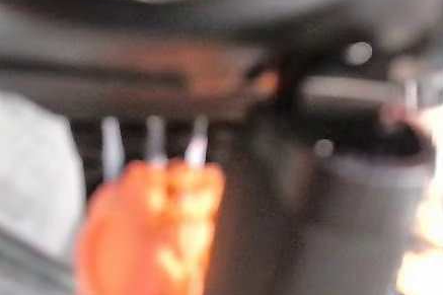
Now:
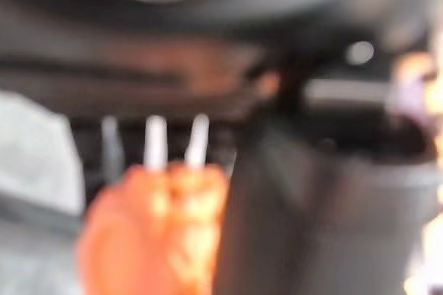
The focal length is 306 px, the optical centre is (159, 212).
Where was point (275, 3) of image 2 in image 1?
on the gripper
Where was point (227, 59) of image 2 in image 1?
on the gripper
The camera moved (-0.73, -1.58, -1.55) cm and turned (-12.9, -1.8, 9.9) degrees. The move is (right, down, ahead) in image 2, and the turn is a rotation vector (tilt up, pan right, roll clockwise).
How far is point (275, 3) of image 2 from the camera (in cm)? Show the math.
Match in image 1: it moves with the camera, so can't triangulate
Estimated depth ≈ 4.3 cm
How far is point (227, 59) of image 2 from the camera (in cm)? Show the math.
Match in image 1: it moves with the camera, so can't triangulate
Estimated depth ≈ 5.2 cm
